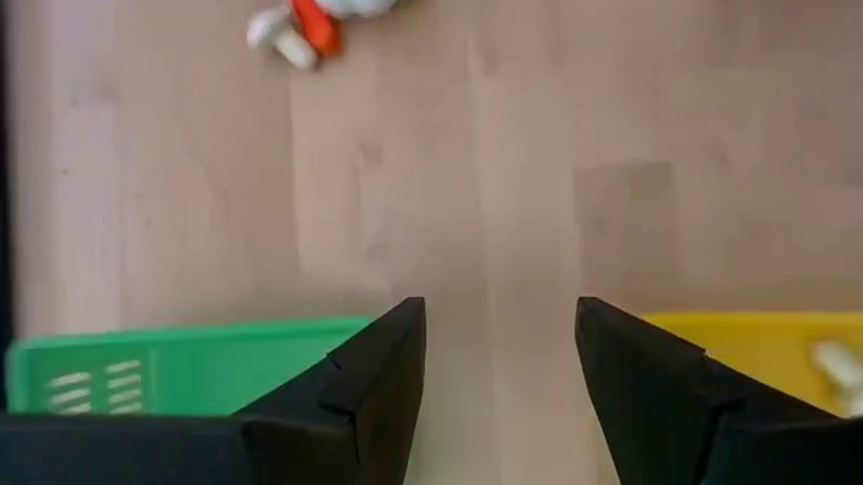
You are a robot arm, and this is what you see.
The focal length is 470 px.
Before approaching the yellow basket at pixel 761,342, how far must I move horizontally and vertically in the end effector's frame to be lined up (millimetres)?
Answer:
right: 132 / down: 64
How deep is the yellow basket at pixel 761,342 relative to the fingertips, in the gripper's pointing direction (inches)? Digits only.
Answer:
3.7
